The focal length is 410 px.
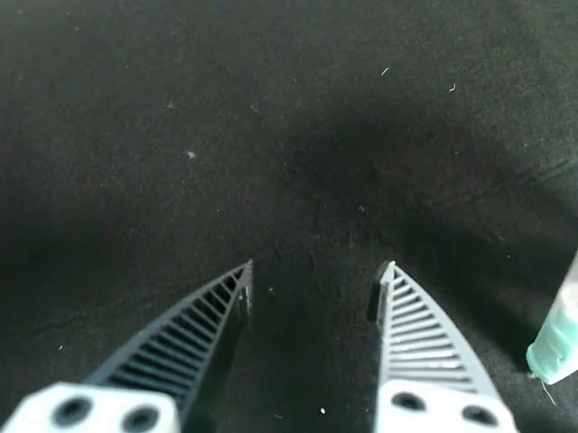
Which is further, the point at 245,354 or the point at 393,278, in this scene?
the point at 245,354

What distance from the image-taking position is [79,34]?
1.090ft

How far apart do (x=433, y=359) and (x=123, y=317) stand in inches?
10.11

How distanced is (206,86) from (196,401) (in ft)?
0.904

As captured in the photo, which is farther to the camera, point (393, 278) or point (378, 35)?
point (378, 35)

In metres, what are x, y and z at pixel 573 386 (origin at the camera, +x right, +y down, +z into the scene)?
(0.201, 0.120, 0.280)

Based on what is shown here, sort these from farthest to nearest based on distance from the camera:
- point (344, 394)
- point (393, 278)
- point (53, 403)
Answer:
point (344, 394) → point (393, 278) → point (53, 403)

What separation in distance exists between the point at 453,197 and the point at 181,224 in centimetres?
20.2

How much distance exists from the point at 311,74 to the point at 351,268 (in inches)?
6.04

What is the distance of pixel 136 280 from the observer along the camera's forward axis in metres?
0.299

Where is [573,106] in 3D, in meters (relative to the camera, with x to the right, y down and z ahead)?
(0.225, -0.081, 0.315)

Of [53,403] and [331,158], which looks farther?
[331,158]

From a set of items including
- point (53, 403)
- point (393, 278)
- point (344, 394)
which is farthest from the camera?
point (344, 394)

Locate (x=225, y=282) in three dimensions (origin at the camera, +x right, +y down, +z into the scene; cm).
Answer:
(-1.8, 2.3, 13.3)

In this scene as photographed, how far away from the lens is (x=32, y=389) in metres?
0.288

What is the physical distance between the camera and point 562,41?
32.5cm

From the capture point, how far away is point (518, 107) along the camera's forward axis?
0.316m

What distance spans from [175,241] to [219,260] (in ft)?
0.118

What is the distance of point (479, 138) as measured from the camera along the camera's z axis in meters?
0.312

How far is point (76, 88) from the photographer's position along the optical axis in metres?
0.325

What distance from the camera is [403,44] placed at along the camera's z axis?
325 mm

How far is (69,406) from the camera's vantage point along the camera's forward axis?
0.076 meters

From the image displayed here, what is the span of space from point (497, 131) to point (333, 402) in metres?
0.232
